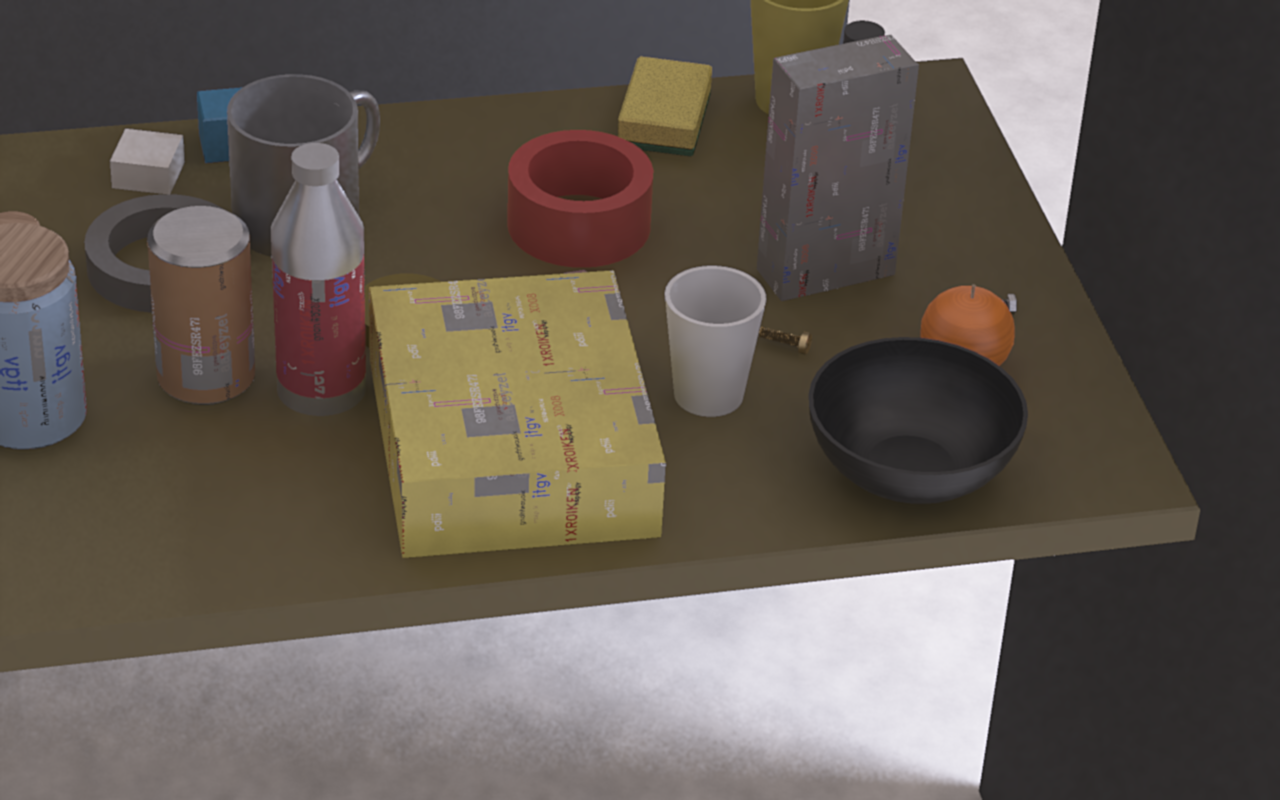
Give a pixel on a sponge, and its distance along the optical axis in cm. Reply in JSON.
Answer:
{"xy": [665, 105], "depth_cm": 239.0}

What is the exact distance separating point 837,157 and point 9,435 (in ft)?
1.934

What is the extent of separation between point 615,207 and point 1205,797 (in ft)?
2.190

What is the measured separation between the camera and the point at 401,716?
3.121 metres

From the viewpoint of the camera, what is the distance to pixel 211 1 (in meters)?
2.732

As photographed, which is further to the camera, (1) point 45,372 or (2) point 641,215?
(2) point 641,215

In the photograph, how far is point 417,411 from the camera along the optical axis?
2.036m

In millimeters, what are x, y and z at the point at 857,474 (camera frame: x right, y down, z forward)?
(140, 48, 2044)

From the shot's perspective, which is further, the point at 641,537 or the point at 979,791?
the point at 979,791

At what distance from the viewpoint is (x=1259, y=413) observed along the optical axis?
2.271 metres

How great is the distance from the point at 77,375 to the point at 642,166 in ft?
1.479

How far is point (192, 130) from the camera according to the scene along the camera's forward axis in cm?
238.5

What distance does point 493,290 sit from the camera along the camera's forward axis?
2.139 m

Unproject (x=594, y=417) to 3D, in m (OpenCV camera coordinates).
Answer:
(-0.029, 0.011, 2.038)

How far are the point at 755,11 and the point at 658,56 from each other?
486 millimetres

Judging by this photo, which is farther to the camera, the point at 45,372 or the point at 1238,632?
the point at 1238,632

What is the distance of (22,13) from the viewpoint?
2.701 m

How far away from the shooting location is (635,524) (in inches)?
80.15

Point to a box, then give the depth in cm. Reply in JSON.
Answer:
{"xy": [513, 414], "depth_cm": 203.7}
